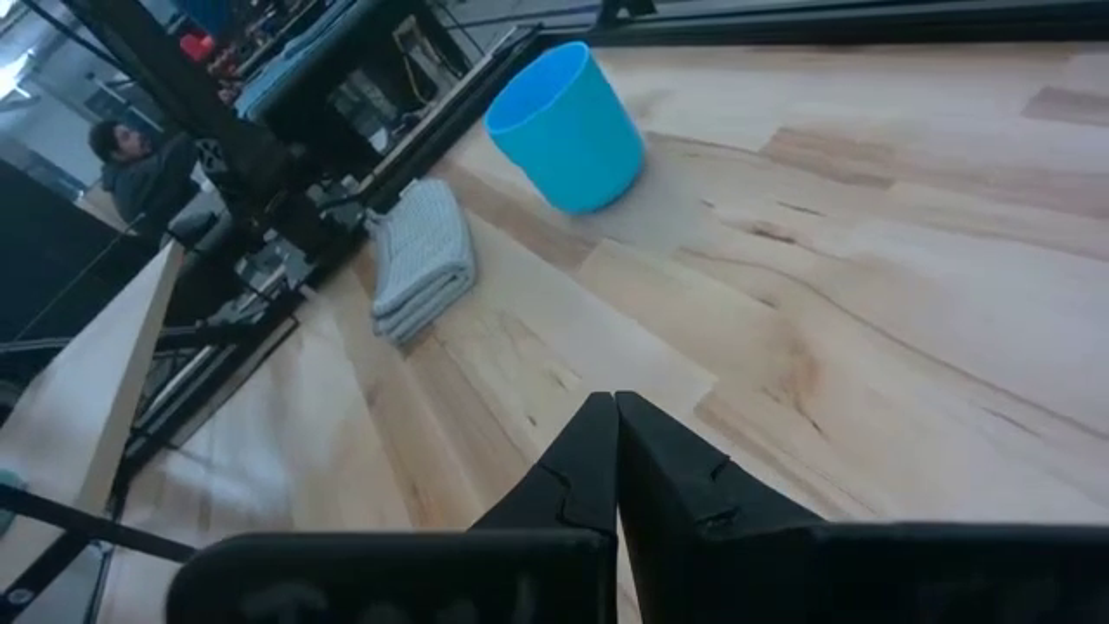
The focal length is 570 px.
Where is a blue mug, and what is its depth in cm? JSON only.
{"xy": [560, 127], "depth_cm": 35.5}
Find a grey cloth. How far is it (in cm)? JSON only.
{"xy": [425, 248], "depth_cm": 50.0}
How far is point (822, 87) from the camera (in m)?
0.35
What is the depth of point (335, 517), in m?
0.38
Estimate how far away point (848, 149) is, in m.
0.31
